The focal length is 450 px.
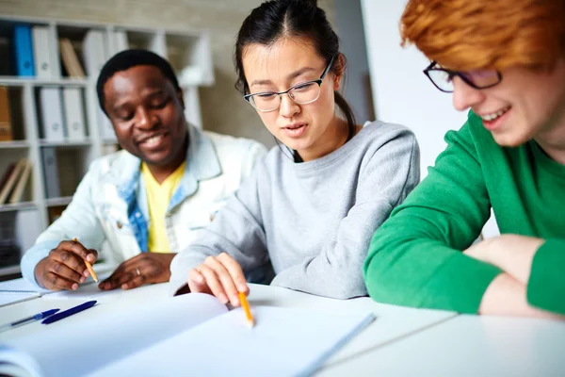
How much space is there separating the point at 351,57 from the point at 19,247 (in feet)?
12.0

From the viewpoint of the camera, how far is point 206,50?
3664 millimetres

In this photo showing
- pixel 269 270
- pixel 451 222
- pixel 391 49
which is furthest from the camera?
pixel 391 49

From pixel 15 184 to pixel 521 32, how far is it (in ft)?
10.6

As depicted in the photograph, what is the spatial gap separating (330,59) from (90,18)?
3162 millimetres

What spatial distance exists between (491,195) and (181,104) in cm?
134

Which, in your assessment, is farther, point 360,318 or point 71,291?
point 71,291

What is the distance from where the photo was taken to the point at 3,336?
86cm

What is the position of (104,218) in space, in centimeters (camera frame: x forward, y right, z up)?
(185, -73, -12)

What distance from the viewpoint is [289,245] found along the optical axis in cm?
125

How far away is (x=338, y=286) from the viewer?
0.87 m

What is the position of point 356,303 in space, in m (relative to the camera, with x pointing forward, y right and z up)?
(0.80, 0.13, -0.20)

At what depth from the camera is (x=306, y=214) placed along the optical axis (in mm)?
1229

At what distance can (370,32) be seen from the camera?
85.5 inches

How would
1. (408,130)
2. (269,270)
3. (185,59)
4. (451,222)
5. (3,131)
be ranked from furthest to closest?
(185,59)
(3,131)
(269,270)
(408,130)
(451,222)

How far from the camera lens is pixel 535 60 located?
1.98ft

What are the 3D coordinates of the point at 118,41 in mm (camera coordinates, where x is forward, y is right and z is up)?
(3303, -1201, 1070)

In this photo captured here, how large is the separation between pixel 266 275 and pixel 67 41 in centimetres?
267

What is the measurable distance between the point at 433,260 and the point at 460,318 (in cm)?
9

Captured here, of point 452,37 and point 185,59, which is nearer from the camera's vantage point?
point 452,37

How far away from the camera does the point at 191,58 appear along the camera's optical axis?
3.84m

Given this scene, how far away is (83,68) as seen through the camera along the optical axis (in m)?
3.35

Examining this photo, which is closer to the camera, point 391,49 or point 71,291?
point 71,291
